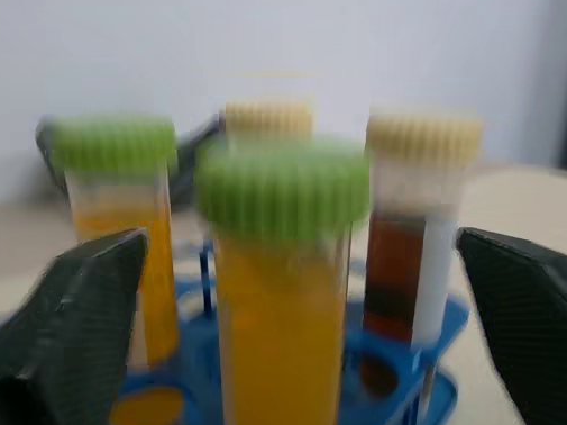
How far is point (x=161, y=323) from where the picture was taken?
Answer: 5.6 inches.
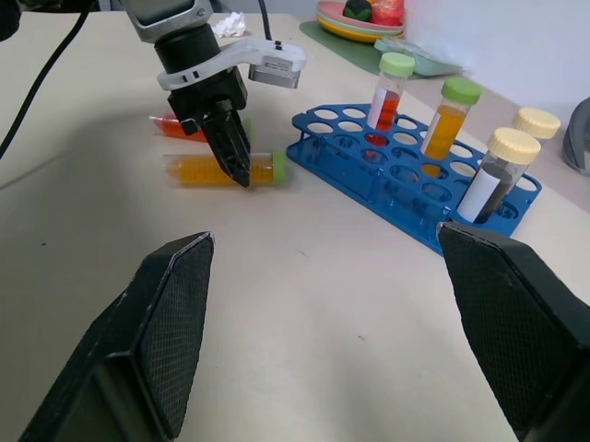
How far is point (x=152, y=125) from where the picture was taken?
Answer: 16.3 inches.
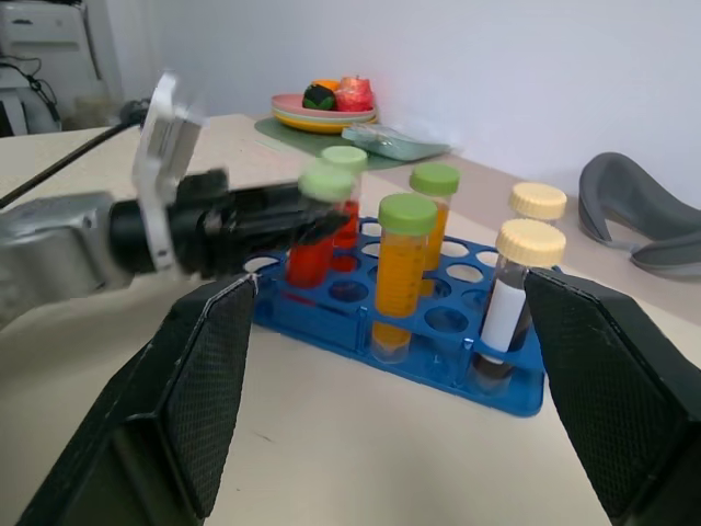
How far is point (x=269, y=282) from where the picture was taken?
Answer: 12.6 inches.
